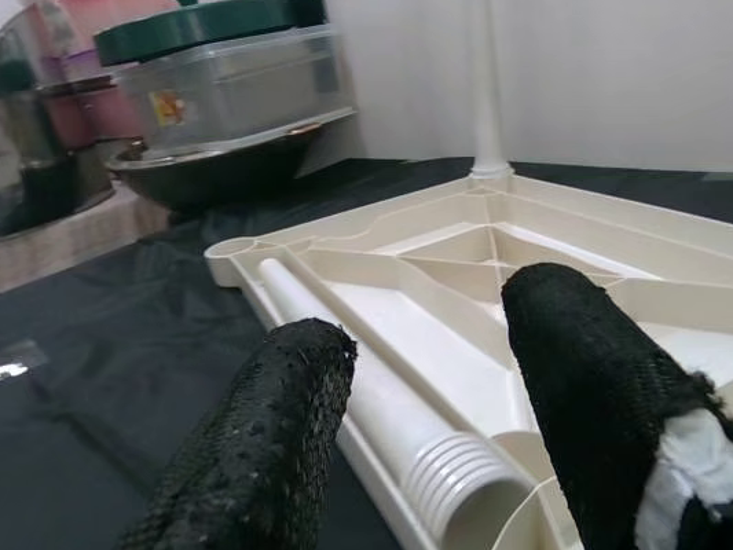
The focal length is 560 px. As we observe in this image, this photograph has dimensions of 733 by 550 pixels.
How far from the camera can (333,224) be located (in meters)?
0.584

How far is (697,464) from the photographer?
2.15 inches

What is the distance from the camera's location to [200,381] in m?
0.401

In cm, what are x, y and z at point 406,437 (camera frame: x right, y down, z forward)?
(1.8, 7.3, 24.8)

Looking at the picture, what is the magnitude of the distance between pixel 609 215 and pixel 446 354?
23.7 cm

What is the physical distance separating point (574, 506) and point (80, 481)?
331 mm

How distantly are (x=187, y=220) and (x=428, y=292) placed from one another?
46.8cm

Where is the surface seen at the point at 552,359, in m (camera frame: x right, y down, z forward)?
(0.027, 0.012, 0.080)

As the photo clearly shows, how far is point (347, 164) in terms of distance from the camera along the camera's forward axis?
94.6cm

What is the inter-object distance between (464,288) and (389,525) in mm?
209

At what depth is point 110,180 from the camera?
1064 mm

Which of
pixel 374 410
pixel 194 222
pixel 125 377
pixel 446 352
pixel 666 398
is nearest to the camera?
pixel 666 398

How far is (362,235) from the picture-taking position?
0.563 metres

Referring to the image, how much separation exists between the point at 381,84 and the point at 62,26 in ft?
1.933

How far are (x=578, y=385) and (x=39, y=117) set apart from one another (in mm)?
1100

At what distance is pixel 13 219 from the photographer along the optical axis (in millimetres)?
909

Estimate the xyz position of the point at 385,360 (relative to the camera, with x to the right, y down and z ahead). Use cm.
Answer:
(1.2, 5.1, 33.1)

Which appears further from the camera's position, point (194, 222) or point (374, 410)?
point (194, 222)

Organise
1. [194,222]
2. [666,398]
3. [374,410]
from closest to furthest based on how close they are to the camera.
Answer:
[666,398] → [374,410] → [194,222]

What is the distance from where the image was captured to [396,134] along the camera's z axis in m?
0.913

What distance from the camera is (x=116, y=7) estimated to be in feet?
3.423

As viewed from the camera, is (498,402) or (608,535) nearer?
(608,535)

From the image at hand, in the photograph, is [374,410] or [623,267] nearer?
[374,410]
